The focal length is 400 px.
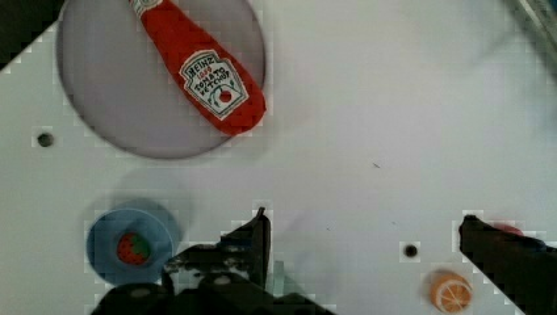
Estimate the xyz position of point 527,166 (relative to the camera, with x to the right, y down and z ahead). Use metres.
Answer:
(0.296, 0.016, 0.499)

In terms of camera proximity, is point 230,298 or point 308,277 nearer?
point 230,298

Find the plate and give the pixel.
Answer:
(118,84)

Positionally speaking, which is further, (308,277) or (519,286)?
(308,277)

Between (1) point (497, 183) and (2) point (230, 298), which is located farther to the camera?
(1) point (497, 183)

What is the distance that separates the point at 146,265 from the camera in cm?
49.3

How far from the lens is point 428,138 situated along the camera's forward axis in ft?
1.663

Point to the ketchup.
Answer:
(210, 72)

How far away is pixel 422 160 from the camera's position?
50.3 centimetres

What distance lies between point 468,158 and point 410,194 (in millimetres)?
86

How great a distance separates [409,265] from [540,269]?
38.0cm

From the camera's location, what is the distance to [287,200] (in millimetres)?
502

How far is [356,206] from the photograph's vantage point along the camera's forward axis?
1.631 feet

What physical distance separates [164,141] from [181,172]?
0.044 m

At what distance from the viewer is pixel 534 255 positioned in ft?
0.414

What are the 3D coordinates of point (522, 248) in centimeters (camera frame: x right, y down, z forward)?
(7.7, 3.1, 13.3)

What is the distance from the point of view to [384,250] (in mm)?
488

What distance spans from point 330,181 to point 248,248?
0.388m

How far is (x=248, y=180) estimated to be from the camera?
0.508 metres
